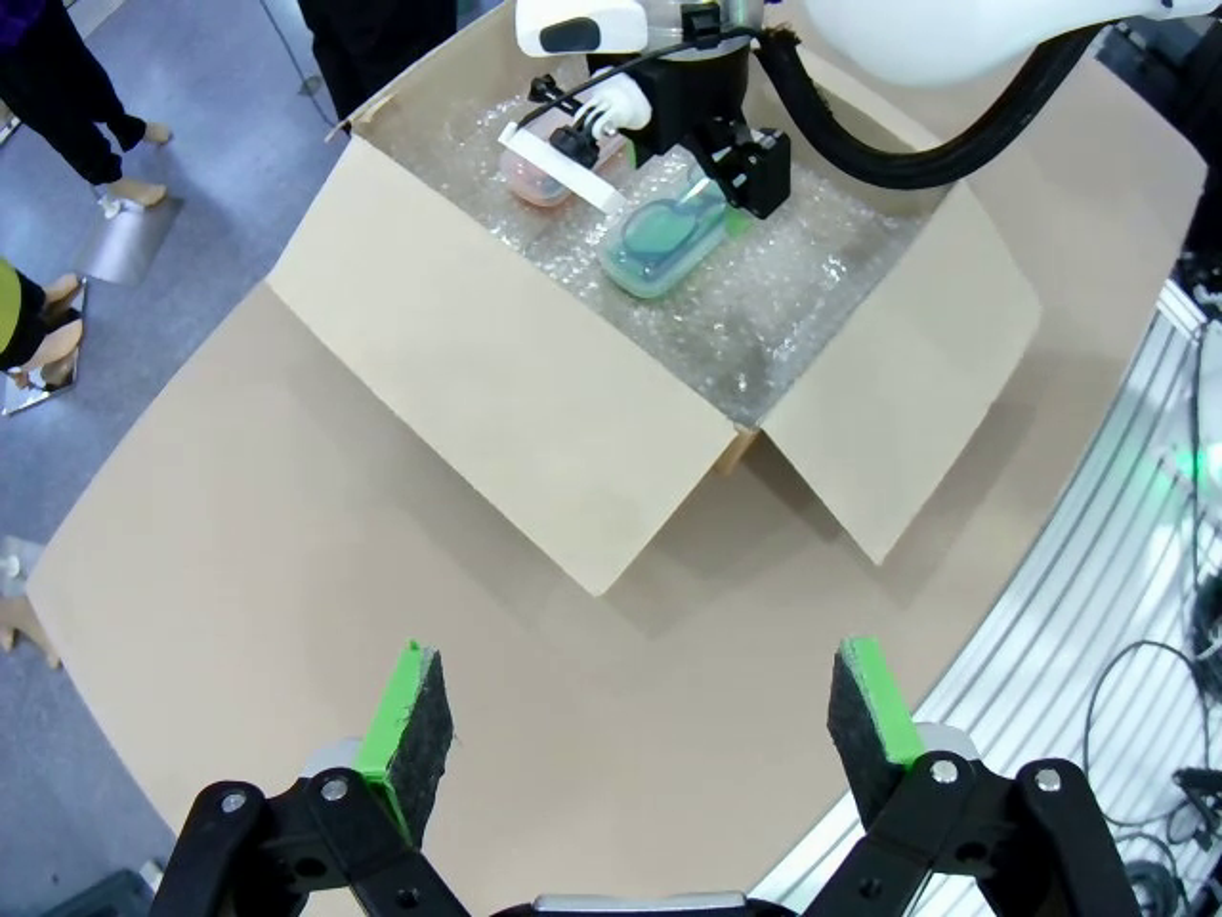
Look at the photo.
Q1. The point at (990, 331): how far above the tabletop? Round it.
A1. approximately 7 cm

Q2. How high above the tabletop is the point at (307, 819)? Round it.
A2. approximately 36 cm

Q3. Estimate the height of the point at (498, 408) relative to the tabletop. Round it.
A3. approximately 7 cm

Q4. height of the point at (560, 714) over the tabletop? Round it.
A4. approximately 0 cm

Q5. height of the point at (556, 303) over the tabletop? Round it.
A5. approximately 10 cm

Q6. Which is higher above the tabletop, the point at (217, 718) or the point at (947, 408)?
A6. the point at (947, 408)

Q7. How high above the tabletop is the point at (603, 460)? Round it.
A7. approximately 8 cm

